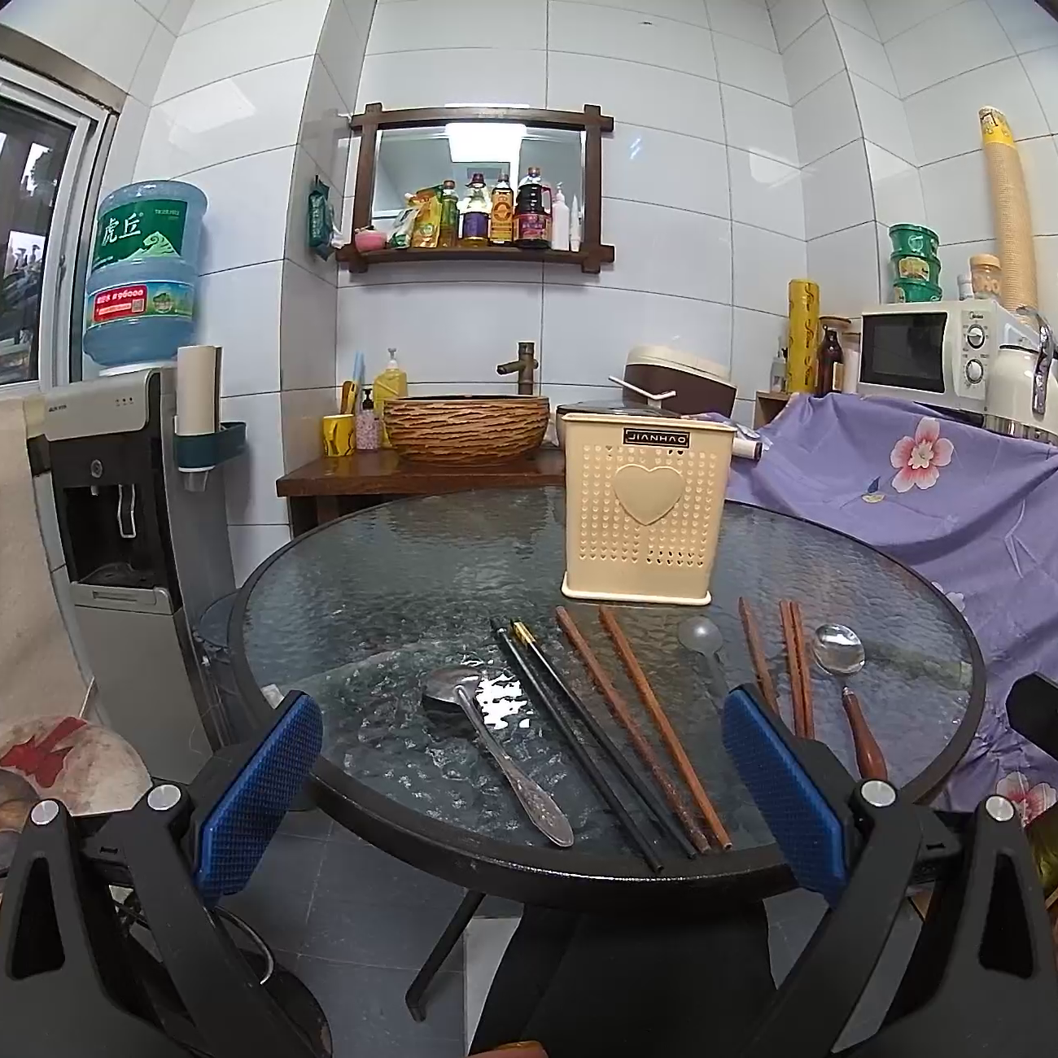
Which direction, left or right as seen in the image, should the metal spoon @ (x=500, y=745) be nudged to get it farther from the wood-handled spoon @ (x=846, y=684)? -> left
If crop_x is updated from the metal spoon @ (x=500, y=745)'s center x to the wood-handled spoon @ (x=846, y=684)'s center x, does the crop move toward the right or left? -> right
